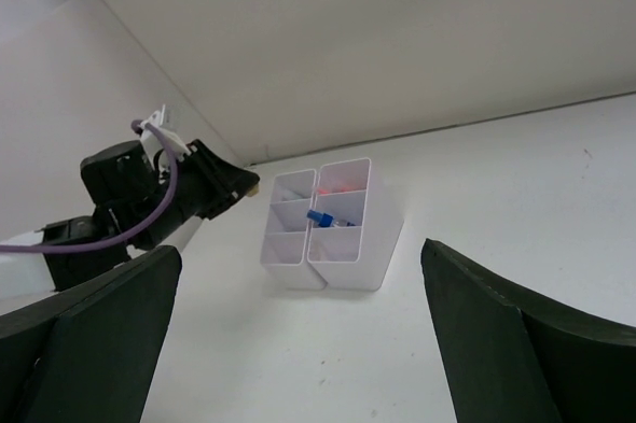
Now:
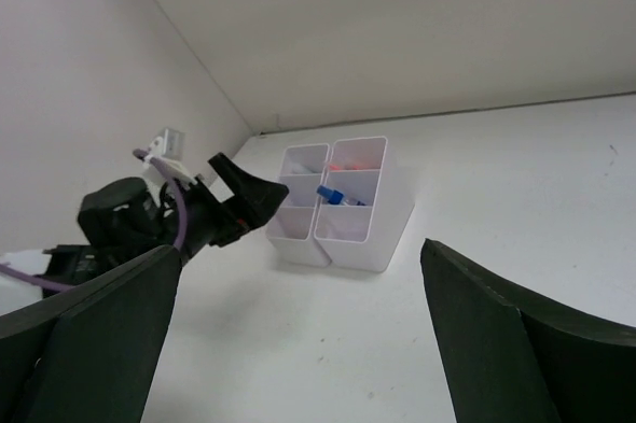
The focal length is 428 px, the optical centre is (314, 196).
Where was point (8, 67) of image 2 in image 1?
[0, 117]
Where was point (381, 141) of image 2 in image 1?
[365, 162]
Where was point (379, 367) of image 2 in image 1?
[381, 384]
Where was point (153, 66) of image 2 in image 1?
[141, 106]
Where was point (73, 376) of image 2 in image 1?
on the gripper
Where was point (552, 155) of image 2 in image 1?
[531, 163]
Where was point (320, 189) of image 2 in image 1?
[310, 214]
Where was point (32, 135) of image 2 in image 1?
[26, 181]
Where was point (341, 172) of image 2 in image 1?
[329, 195]
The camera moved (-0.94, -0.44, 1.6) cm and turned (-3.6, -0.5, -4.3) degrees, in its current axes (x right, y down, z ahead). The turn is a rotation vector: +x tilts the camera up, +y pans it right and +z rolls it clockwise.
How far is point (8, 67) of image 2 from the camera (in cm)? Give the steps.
Same point in image 1: (0, 117)
Lens distortion: small
With the camera's turn undone = (0, 117) rotated by (3.6, 0.5, 4.3) degrees = (9, 66)
Disparity in x = 9 − 8 = 1 px, too small to triangulate
Depth ≈ 76.6 cm
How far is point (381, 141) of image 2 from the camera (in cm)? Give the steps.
Same point in image 1: (365, 162)
Lens distortion: small
With the camera's turn undone = (365, 162) rotated by (3.6, 0.5, 4.3) degrees = (373, 139)
Disparity in x = 373 − 381 = -8 px, too small to triangulate
Depth ≈ 61.9 cm
